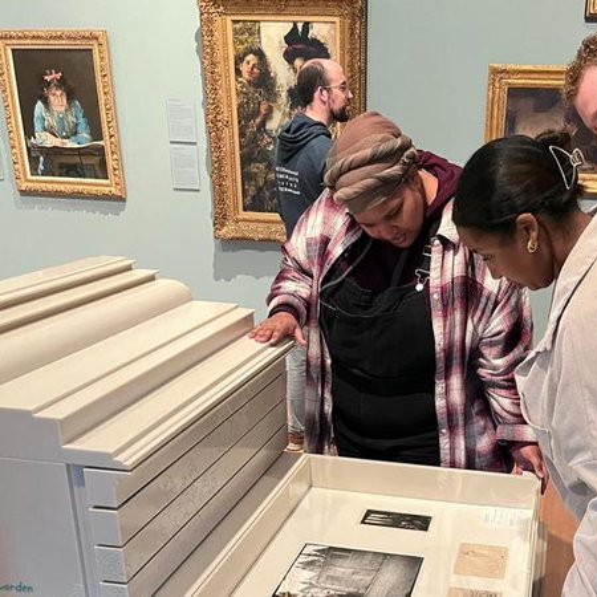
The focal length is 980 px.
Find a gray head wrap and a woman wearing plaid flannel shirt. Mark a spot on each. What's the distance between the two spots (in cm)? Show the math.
Gray head wrap: at (368, 162), depth ≈ 228.9 cm
Woman wearing plaid flannel shirt: at (401, 315), depth ≈ 237.6 cm
Offset across the image ≈ 36.6 cm
Depth offset = 237.6 - 228.9 = 8.7 cm
Total distance = sqrt(offset across the image^2 + depth offset^2) = sqrt(36.6^2 + 8.7^2) = 37.6 cm
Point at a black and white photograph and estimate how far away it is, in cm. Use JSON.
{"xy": [396, 520], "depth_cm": 226.6}
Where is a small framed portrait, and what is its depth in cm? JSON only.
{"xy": [549, 110], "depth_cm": 446.3}
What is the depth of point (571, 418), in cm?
183.5
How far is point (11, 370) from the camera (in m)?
1.819
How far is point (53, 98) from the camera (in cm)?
487.8
